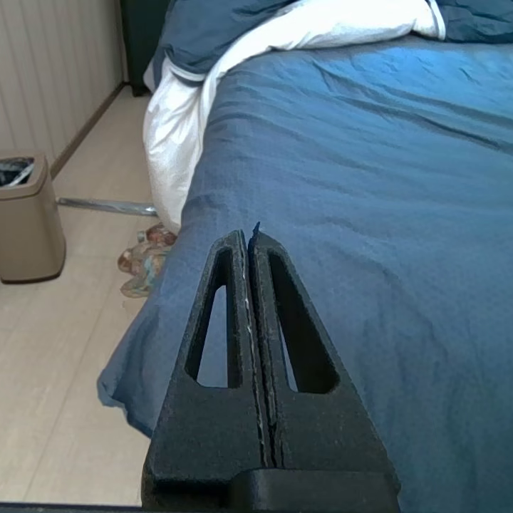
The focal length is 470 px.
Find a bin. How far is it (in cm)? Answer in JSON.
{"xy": [16, 207], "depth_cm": 95.1}
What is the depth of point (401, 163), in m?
0.51
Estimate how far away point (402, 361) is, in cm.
36.2
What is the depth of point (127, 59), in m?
1.83
